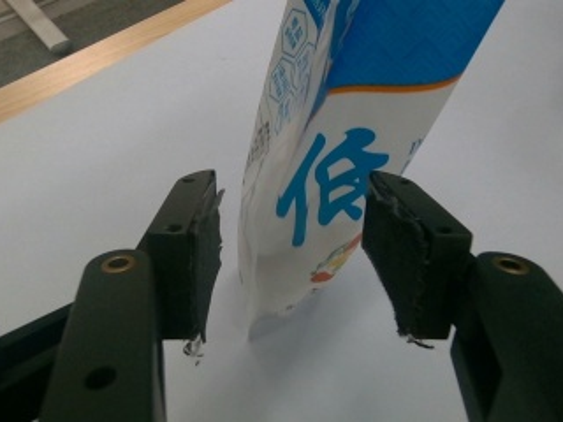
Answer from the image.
- please estimate depth for pixel (182, 101)
- around 27.9 centimetres
- What distance separates the bag near (335, 132) from the camera?
- around 11.8 centimetres
- Give an estimate of the distance between pixel (190, 34) and the bag near (335, 132).
- around 25.5 centimetres
- At what distance from the camera does pixel (95, 94) appear?
- around 27.6 centimetres
